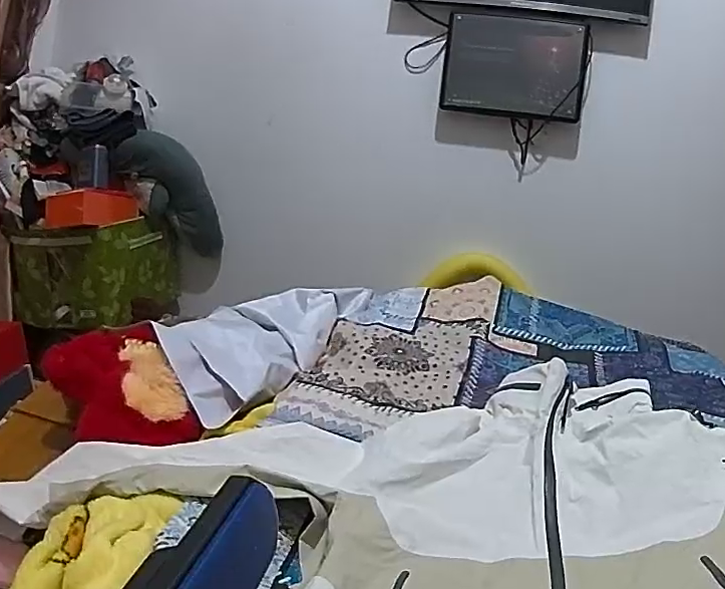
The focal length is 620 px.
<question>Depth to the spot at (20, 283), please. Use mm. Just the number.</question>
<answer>1780</answer>
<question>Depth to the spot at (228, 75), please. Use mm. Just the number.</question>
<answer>1945</answer>
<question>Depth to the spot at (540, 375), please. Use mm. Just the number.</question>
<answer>734</answer>
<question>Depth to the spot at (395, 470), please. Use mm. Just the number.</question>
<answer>650</answer>
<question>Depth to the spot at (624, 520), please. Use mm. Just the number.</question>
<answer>560</answer>
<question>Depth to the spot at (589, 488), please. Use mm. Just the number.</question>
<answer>612</answer>
